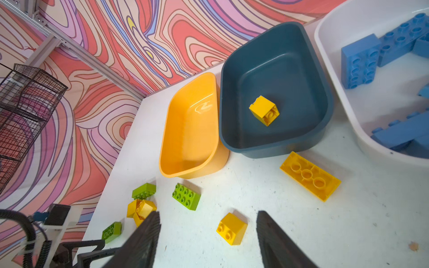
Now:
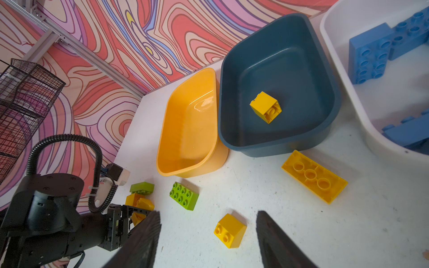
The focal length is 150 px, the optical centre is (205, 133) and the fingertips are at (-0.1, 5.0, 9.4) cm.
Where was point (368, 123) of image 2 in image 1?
[357, 126]
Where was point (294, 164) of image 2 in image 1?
[292, 164]
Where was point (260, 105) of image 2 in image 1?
[259, 108]
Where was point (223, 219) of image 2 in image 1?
[225, 218]
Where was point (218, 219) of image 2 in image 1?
[220, 217]
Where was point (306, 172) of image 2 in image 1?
[302, 172]
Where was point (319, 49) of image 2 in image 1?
[313, 56]
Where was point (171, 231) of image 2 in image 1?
[174, 231]
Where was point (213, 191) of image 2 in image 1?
[215, 191]
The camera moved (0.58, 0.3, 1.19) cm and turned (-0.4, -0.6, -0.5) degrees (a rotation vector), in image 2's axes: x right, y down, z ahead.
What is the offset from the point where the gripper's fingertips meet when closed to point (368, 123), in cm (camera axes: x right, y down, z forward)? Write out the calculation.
Match in image 1: (357, 126)
Lens distortion: small
Without the rotation = (357, 126) rotated by (0.4, 0.6, 0.5) degrees = (360, 126)
Disparity in x = 360 − 368 = -8 px, too small to triangulate
Estimated depth ≈ 14.3 cm
Right of the camera = (x − centre x) × depth ÷ focal length = (368 − 205) × 14.3 ÷ 150 = 15.5 cm
Down from the camera = (y − centre y) × depth ÷ focal length = (123 − 133) × 14.3 ÷ 150 = -1.0 cm
Offset = (right, down, depth) − fingertips = (15.5, -1.0, 14.3) − (-0.1, 5.0, 9.4) = (15.6, -6.0, 4.9) cm
Would the fingertips close on that exact spot? no
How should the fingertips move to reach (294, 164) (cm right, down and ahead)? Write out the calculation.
Match in image 1: (292, 164)
Lens distortion: small
Without the rotation = (292, 164) rotated by (0.4, 0.6, 0.5) degrees = (294, 164)
Disparity in x = 294 − 294 = 0 px, too small to triangulate
Estimated depth ≈ 20.7 cm
Right of the camera ≈ 12.3 cm
Down from the camera ≈ 3.9 cm
Offset = (right, down, depth) − fingertips = (12.3, 3.9, 20.7) − (-0.1, 5.0, 9.4) = (12.4, -1.1, 11.3) cm
Would the fingertips close on that exact spot? no
